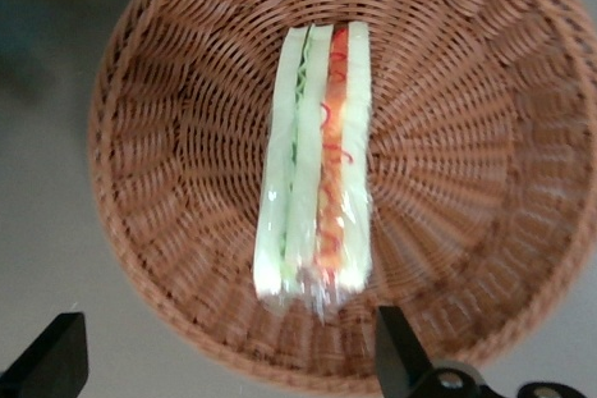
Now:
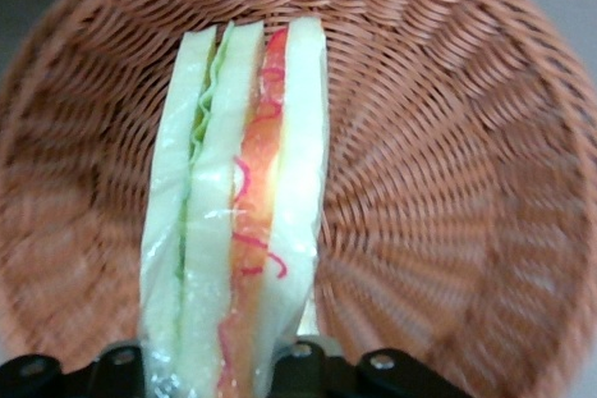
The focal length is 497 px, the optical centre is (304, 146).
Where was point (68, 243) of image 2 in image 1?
[160, 182]
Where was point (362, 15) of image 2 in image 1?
out of view
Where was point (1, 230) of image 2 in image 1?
[112, 171]
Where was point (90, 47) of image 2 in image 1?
[170, 19]
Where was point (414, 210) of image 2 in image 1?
[444, 138]
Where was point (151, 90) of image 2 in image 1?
[218, 52]
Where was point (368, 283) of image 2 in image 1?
[408, 203]
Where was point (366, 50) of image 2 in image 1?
[396, 5]
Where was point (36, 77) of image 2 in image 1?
[132, 46]
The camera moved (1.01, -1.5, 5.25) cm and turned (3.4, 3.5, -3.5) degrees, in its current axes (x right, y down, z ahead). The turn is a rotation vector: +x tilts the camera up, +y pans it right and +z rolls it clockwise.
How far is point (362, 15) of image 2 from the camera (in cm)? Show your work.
Same point in image 1: out of view, so can't triangulate
Estimated depth ≈ 24.6 cm
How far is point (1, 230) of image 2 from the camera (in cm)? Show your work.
Same point in image 1: (112, 171)
Lens distortion: small
With the camera's turn undone = (112, 171) rotated by (-3.4, -3.5, 3.5) degrees = (73, 189)
Disparity in x = 73 - 1 = 72 px
Pixels from centre = 73 - 304 = -231 px
Depth = (focal length * move right - pixels from centre * move ahead) / disparity = (497 * 1.01 - (-231) * 5.25) / 72 = (501.97 - (-1212.75)) / 72 = 1714.72 / 72 = 23.8 cm
